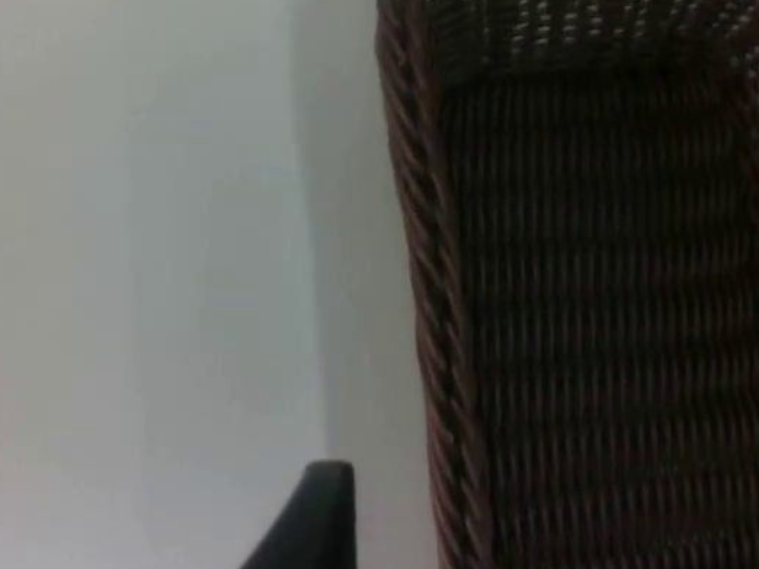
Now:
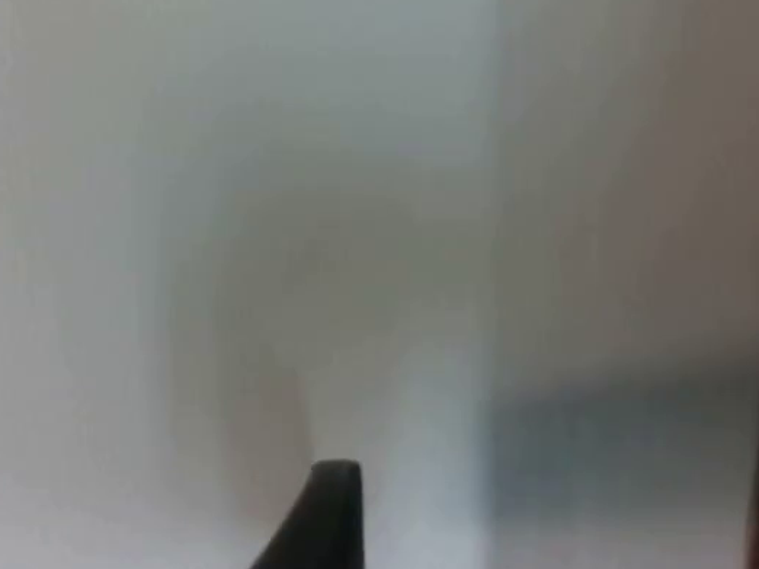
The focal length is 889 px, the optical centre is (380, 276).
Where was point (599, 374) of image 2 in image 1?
[364, 280]
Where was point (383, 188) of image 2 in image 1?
[269, 210]
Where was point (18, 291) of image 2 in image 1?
[143, 245]
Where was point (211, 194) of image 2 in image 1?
[207, 213]
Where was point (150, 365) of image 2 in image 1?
[187, 271]
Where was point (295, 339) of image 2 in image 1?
[239, 263]
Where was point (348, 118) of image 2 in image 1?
[255, 187]
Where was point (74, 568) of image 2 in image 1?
[160, 345]
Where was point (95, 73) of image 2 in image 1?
[169, 176]
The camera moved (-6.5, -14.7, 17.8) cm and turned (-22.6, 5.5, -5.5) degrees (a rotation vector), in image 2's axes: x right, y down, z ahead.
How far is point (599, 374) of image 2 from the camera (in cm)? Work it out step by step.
Match in image 1: (364, 280)
Lens distortion: small
Corrected for the turn = (364, 280) rotated by (22.6, -5.5, 5.5) degrees = (290, -97)
Parallax in y = -97 - 374 = -471 px
Pixels from centre = -97 - 276 = -373 px
Depth = (focal length * move down - pixels from centre * move ahead) / parallax = (889 * (-14.7) - (-373) * 17.8) / (-471) = (-13068.3 - (-6639.4)) / (-471) = -6428.9 / (-471) = 13.6 cm
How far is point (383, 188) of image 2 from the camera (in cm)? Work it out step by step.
Match in image 1: (269, 210)
Lens distortion: small
Corrected for the turn = (269, 210) rotated by (22.6, -5.5, 5.5) degrees = (187, -196)
Parallax in y = -196 - 188 = -384 px
Pixels from centre = -196 - 276 = -472 px
Depth = (focal length * move down - pixels from centre * move ahead) / parallax = (889 * (-14.7) - (-472) * 17.8) / (-384) = (-13068.3 - (-8401.6)) / (-384) = -4666.7 / (-384) = 12.2 cm
